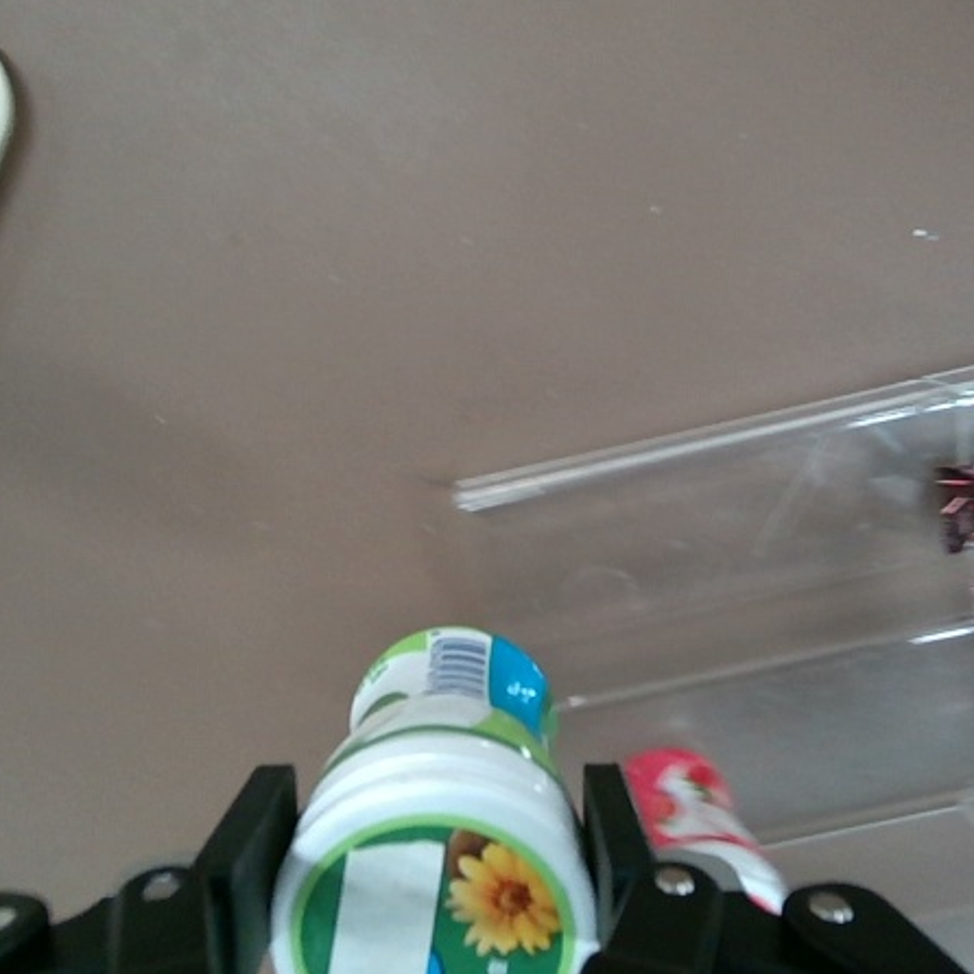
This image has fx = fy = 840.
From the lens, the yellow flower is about 5.2 inches away.
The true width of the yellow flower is 0.6 inches.
